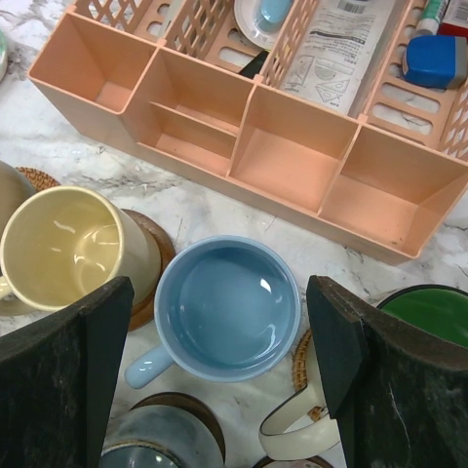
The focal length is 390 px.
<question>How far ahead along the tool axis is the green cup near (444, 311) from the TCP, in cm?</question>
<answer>about 3.4 centimeters</answer>
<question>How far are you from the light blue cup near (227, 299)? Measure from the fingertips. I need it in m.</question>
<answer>about 0.173 meters</answer>
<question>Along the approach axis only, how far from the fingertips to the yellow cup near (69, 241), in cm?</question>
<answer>about 11.2 centimeters</answer>
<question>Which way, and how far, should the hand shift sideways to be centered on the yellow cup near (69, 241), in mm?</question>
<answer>left by 125 millimeters</answer>
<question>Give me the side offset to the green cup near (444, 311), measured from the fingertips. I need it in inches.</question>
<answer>right by 5.5 inches</answer>
